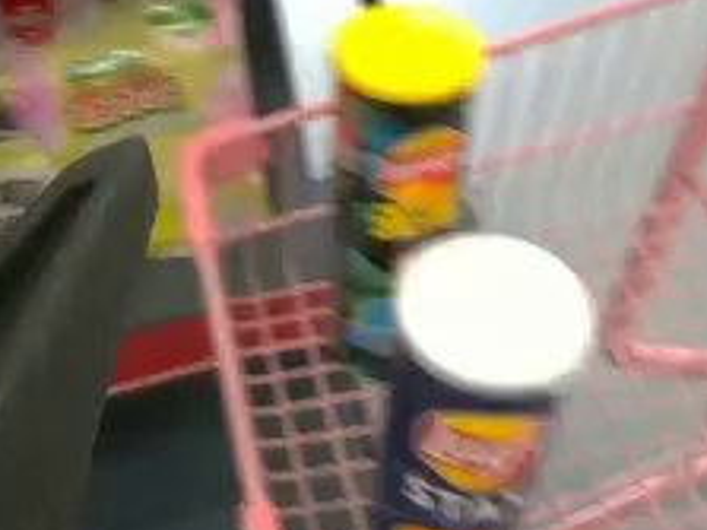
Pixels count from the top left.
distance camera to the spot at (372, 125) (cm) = 46
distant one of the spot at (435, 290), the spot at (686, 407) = spot at (686, 407)
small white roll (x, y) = not in this picture
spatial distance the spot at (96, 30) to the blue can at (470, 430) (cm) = 47
